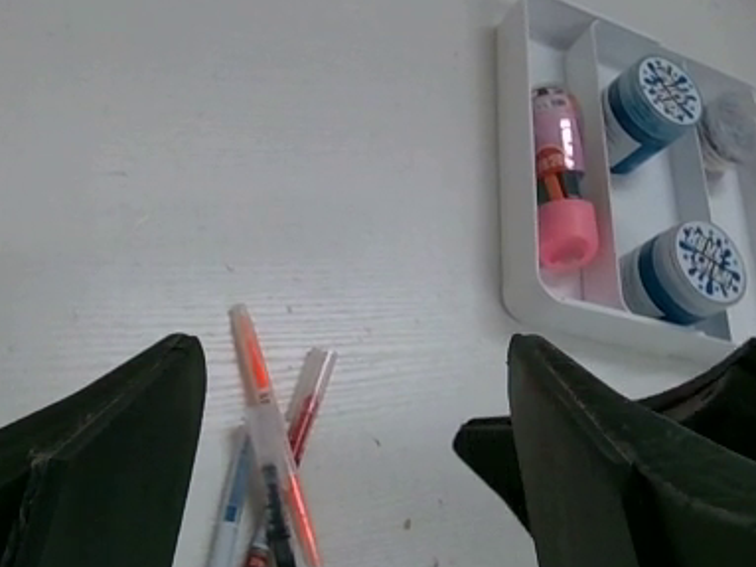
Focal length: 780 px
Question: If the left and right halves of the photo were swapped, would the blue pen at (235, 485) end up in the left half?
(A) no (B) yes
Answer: A

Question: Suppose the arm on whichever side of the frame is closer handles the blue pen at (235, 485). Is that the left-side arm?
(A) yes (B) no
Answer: A

